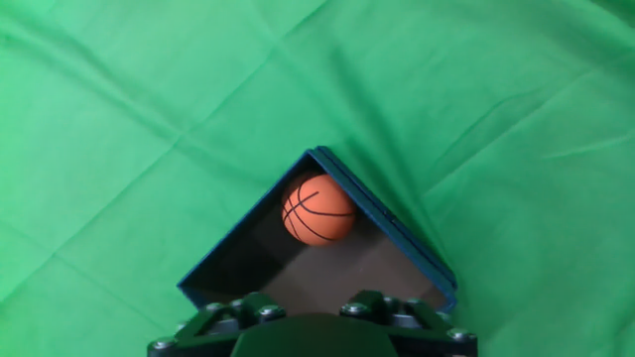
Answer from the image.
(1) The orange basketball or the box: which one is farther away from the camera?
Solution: The box
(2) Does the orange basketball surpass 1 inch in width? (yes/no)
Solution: Yes
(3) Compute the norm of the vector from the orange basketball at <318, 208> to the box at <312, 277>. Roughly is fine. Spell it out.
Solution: Four inches
